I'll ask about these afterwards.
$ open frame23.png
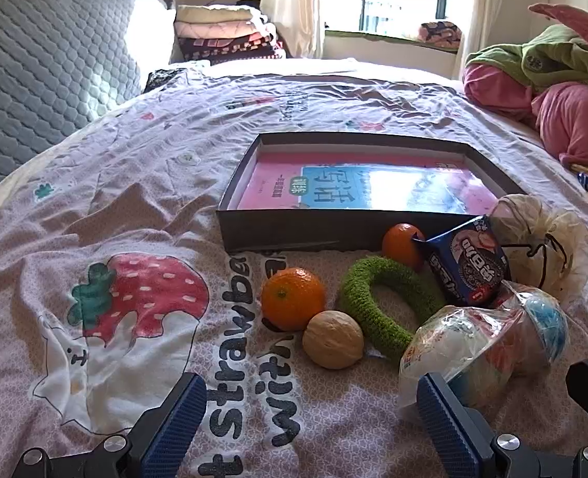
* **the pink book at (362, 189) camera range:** 33.4 cm
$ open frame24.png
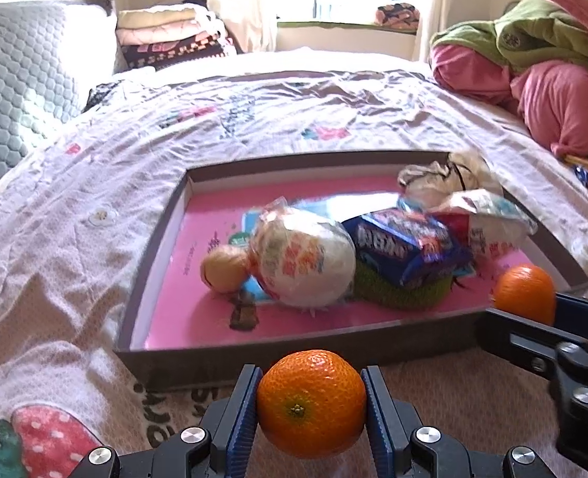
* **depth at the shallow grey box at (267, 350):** 13.9 cm
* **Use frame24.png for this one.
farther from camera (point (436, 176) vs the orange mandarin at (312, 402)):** point (436, 176)
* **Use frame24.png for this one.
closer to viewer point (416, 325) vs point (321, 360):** point (321, 360)
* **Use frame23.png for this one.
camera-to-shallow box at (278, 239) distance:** 25.4 cm
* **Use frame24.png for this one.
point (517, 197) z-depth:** 30.6 cm
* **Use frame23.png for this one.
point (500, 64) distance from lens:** 81.4 cm
